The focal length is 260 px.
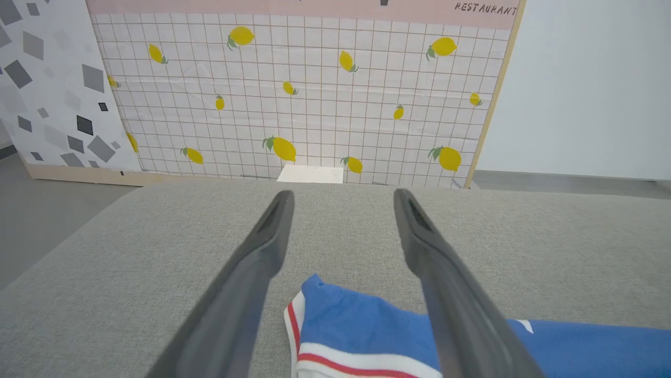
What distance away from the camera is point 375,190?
411 mm

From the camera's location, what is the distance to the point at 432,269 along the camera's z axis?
2.87 inches

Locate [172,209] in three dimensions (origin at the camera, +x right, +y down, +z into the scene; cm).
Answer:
(-22.4, 4.3, 34.9)

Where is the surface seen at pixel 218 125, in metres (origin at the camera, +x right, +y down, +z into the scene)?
(-0.403, -0.184, 0.884)

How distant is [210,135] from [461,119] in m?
0.862

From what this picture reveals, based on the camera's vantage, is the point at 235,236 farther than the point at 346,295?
Yes

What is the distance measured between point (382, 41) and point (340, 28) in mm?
128

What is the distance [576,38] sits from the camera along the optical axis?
84.9cm

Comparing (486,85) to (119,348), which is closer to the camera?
(119,348)

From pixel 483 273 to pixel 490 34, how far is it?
2.451 feet

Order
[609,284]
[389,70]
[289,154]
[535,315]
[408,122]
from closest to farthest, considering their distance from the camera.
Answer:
[535,315]
[609,284]
[389,70]
[408,122]
[289,154]

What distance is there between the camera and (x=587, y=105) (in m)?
0.958

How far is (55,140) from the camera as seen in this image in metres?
0.941

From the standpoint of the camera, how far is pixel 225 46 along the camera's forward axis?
0.757 metres

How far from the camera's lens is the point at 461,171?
92.4cm

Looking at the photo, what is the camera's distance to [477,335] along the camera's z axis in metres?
0.054

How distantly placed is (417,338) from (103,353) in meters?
0.235

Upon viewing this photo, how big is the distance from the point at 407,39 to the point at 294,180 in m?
0.550

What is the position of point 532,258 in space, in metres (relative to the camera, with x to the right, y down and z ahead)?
(0.219, 0.089, 0.274)

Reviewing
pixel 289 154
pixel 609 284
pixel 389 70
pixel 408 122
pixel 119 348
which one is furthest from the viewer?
pixel 289 154

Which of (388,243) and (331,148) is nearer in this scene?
(388,243)

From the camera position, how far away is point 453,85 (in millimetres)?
784

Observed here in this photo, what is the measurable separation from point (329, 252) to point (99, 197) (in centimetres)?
114.2
